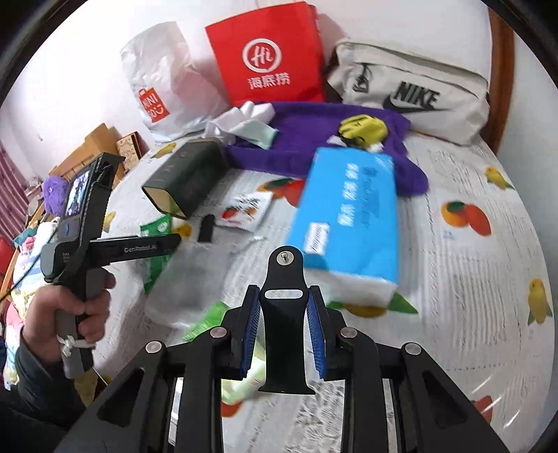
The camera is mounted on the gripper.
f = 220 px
Please compute the straight-line distance between the black watch strap near (205, 229) and the blue tissue pack near (345, 213). Reply in plain English.

The distance from the black watch strap near (205, 229) to the blue tissue pack near (345, 213) is 17.9 cm.

depth of the black watch strap near (205, 229)
Reply in plain English.

Relative to the camera, the black watch strap near (205, 229) sits at a depth of 26.4 cm.

Give me the range from the camera to the surface at (364, 215). Reply in plain English.

The surface at (364, 215) has a depth from the camera of 15.8 cm.

